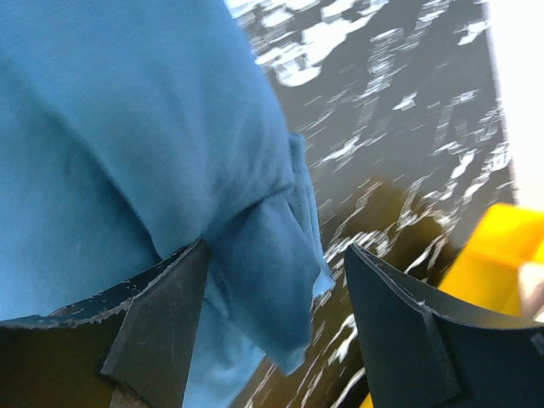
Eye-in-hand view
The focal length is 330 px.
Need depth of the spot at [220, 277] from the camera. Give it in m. ~0.150 m
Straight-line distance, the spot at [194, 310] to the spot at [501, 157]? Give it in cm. ~35.1 cm
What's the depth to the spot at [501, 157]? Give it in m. ~0.339 m
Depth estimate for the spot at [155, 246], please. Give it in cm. ~13.0 cm
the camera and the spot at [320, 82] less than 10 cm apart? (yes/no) No
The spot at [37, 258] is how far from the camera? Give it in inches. ~4.7 in
